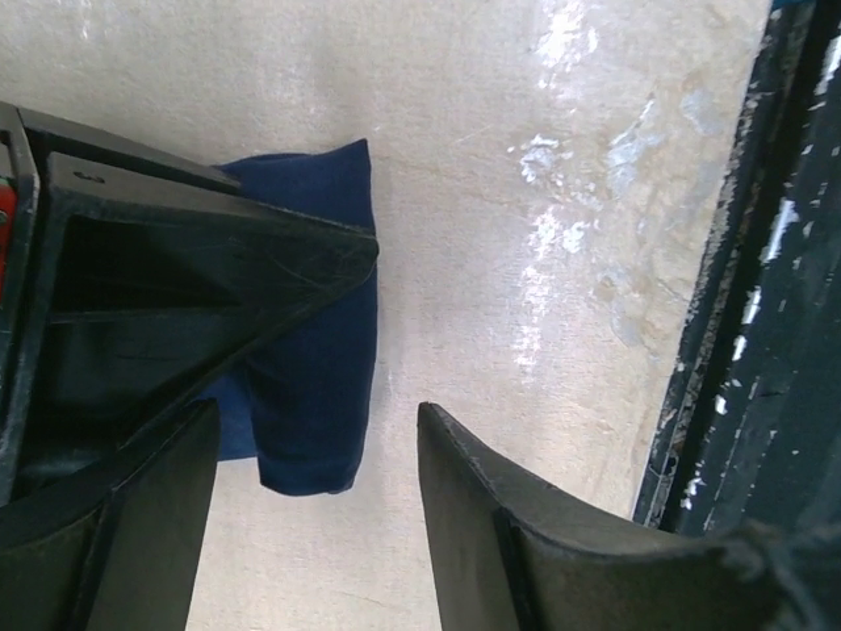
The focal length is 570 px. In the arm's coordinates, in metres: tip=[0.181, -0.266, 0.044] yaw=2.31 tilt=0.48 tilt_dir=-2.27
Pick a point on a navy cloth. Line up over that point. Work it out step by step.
Navy cloth: at (293, 393)
Where the gripper would land: (319, 400)
Offset right in the image: about -0.007 m
Offset up in the image: about 0.002 m
Image right, in the arm's axes = (cos(yaw), sin(yaw)) = (cos(2.31), sin(2.31)) = (-0.674, 0.739)
Image up, in the arm's axes = (-sin(yaw), cos(yaw)) = (-0.739, -0.674)
Move = offset right * image right + offset up * image up = -0.007 * (-0.674, 0.739) + 0.002 * (-0.739, -0.674) = (0.003, -0.007) m
Goal = tip + move = (0.181, -0.266) + (0.003, -0.007) = (0.184, -0.273) m
Distance to move = sqrt(0.003^2 + (-0.007)^2) = 0.008 m
Lined up already (within 0.02 m)? 0.008 < 0.02, so yes
